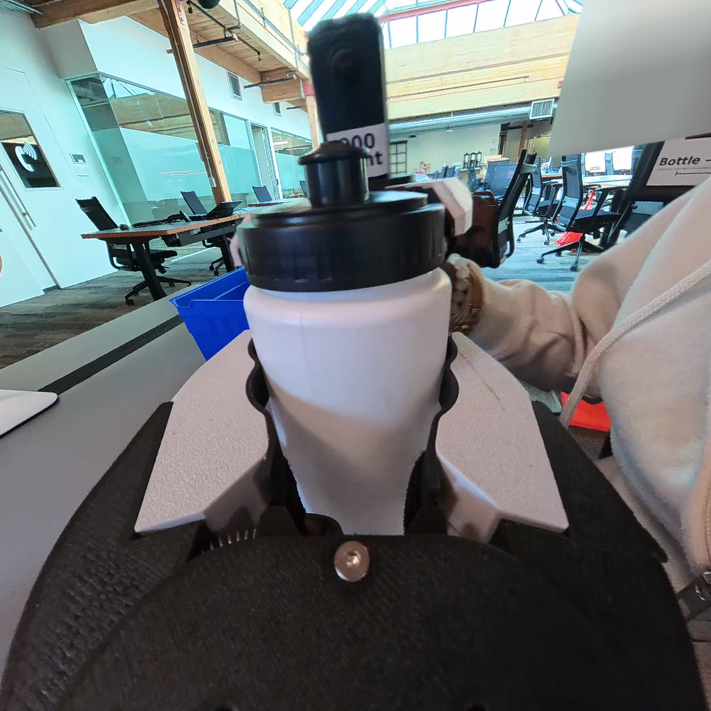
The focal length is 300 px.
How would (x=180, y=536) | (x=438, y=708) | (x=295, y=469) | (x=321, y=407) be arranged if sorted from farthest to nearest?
(x=295, y=469), (x=321, y=407), (x=180, y=536), (x=438, y=708)

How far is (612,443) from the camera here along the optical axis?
201 millimetres

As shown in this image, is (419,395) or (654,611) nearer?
(654,611)

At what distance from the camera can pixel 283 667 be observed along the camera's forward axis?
0.128ft

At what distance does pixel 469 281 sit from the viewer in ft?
0.810

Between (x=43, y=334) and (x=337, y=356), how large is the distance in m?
3.694

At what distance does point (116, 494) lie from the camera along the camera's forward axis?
0.064 metres

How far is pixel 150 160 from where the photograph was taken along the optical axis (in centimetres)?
460.0

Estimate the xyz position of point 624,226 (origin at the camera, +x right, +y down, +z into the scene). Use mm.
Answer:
(2005, -965, 2223)

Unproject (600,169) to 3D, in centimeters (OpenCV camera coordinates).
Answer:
(305.1, -232.6, 372.1)

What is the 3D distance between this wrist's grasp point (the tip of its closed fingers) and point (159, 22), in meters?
6.865

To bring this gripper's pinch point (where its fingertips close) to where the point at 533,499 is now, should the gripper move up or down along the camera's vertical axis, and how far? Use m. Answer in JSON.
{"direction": "down", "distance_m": 0.040}

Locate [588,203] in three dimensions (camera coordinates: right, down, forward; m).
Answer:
(2.420, -1.577, 3.102)

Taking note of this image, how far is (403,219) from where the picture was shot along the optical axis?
0.073 meters

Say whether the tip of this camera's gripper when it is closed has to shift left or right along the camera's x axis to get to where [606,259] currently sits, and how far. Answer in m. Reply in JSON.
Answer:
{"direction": "right", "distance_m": 0.236}

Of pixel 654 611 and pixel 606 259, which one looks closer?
pixel 654 611

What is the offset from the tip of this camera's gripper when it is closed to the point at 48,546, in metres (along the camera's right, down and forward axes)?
(-0.225, 0.150, 0.076)

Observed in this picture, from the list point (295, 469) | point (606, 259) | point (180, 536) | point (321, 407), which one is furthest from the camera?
point (606, 259)

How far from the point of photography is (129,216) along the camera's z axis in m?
4.800

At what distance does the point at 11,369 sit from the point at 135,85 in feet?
19.947

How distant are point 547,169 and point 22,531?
6.423 metres

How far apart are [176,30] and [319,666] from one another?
5.495 m

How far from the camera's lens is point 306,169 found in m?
0.080

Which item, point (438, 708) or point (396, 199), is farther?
point (396, 199)

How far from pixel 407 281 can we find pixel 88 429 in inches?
16.49

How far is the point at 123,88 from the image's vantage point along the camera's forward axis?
4.185 meters

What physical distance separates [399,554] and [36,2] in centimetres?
660.4
